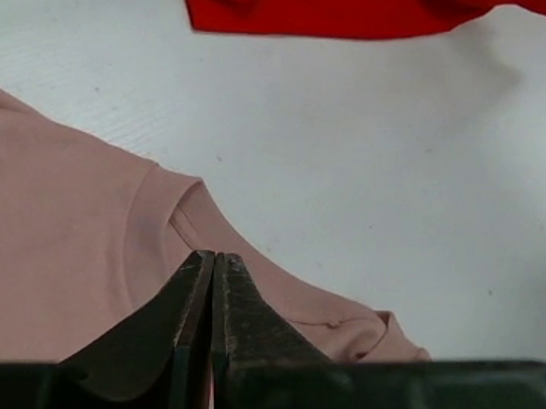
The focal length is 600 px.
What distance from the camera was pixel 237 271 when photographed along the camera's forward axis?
4.92 inches

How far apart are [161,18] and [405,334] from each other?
25.4 cm

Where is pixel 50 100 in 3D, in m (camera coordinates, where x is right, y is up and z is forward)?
(-0.125, 0.058, 0.324)

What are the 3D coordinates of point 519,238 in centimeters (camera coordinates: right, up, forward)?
(18.4, -2.5, 45.4)

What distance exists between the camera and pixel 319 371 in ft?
0.111

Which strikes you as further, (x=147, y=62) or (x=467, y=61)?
(x=467, y=61)

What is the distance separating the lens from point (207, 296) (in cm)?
10.9

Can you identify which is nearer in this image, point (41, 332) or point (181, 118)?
point (41, 332)

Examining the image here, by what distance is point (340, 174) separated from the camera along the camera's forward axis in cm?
39.9

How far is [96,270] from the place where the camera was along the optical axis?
0.960 feet

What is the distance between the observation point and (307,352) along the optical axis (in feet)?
0.272

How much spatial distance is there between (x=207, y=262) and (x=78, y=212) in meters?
0.181

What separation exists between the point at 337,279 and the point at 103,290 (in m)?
0.143

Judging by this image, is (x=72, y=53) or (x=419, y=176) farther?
(x=419, y=176)

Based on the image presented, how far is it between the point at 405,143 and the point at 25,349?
29.6 cm

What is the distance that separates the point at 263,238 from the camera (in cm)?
35.2

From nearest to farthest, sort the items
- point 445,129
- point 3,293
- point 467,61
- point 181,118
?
1. point 3,293
2. point 181,118
3. point 445,129
4. point 467,61

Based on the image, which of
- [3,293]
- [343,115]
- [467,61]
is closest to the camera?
[3,293]

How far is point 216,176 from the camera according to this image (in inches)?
13.95

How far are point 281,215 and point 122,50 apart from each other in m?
0.141

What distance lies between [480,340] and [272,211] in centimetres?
16.3

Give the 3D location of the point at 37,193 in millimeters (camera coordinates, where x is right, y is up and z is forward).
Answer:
(-116, 6, 284)

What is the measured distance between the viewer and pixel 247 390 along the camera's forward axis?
3.3cm
